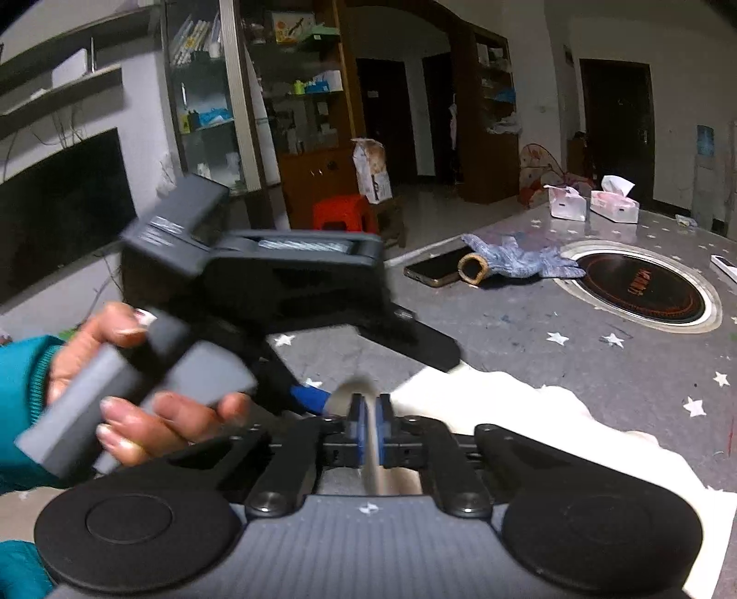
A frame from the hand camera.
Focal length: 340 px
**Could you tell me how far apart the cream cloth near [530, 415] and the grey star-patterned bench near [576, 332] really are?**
14.5 centimetres.

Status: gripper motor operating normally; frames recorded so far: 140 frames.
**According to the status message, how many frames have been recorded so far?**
The status message reports that 140 frames have been recorded.

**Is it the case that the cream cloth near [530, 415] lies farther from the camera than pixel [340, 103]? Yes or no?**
No.

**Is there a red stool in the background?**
Yes, there is.

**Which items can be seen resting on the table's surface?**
A cream cloth, a dark phone, a crumpled blue-grey fabric item, a tan ring and tissue boxes can be seen on the table.

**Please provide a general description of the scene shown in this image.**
The image shows an indoor living space with a grey, star-patterned table in the foreground, on which a cream cloth and several other items rest. A hand in a teal sleeve holds a black and grey device at the left, while the black jaws of a gripper occupy the lower edge. Shelving, a wall-mounted screen and dark doors are visible in the background.

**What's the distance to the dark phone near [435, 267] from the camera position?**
47.8 centimetres.

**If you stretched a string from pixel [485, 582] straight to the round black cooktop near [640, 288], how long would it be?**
52.4 centimetres.

